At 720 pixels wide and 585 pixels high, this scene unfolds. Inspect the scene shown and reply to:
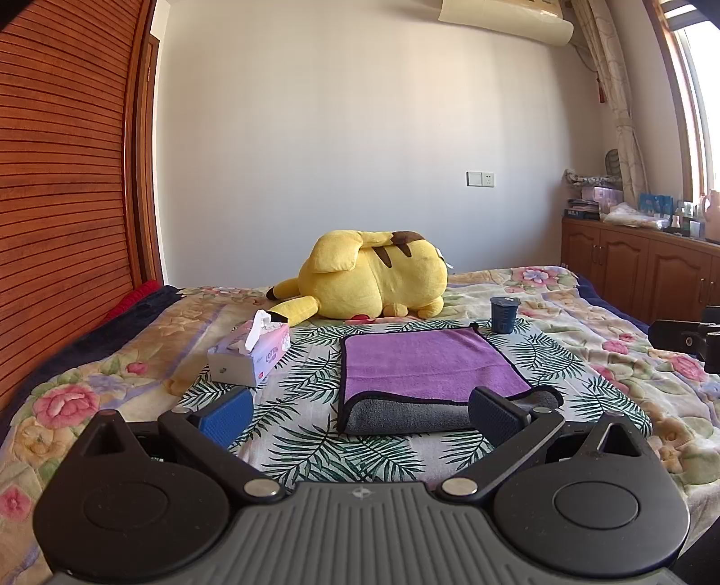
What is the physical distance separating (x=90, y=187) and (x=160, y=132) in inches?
49.42

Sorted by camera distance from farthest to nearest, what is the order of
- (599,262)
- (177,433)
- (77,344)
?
(599,262) → (77,344) → (177,433)

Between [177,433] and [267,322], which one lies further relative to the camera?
[267,322]

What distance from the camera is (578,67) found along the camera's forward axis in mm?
1366

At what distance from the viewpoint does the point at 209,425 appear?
9.8 centimetres

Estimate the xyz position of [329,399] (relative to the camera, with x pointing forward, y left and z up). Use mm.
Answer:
(423, 45, -114)

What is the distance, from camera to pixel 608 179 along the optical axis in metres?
1.388

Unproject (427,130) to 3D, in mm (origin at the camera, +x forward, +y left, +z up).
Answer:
(1535, -333, 940)

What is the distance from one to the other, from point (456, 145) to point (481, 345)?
1.395 meters

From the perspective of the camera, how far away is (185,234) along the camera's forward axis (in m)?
1.640

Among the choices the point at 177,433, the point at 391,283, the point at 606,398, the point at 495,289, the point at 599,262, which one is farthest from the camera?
the point at 599,262

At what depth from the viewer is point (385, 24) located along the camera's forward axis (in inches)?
52.10

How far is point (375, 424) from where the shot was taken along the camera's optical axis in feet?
1.141

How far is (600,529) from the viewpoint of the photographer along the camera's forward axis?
0.128 ft

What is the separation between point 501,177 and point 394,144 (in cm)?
61.2

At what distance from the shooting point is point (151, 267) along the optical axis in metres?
0.844

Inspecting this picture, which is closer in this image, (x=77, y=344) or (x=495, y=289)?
(x=77, y=344)

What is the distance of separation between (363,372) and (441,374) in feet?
0.378

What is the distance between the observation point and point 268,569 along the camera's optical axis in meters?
0.038

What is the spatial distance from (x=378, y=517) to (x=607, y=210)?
1902 mm

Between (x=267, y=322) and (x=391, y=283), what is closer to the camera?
(x=267, y=322)

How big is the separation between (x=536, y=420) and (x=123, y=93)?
1093 millimetres

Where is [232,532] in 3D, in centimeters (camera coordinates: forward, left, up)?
(4.5, 2.3, -3.8)
